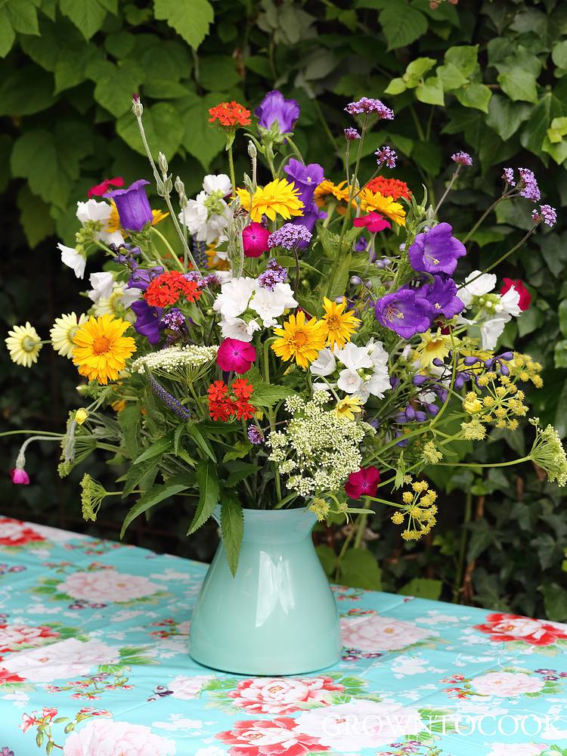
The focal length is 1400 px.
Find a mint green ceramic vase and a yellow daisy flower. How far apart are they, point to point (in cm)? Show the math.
Mint green ceramic vase: pixel (268, 602), depth ≈ 147.3 cm
Yellow daisy flower: pixel (102, 348), depth ≈ 138.6 cm
Gap in the image plane ≈ 31.1 cm
Depth gap = 147.3 - 138.6 = 8.7 cm
Total distance = √(gap in the image plane² + depth gap²) = √(31.1² + 8.7²) = 32.3 cm
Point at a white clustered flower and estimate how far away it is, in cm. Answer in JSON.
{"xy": [317, 446], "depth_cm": 137.4}
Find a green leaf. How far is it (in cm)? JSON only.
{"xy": [231, 529], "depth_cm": 142.1}
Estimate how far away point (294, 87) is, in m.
2.19
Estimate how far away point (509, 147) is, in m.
2.04
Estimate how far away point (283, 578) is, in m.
1.48
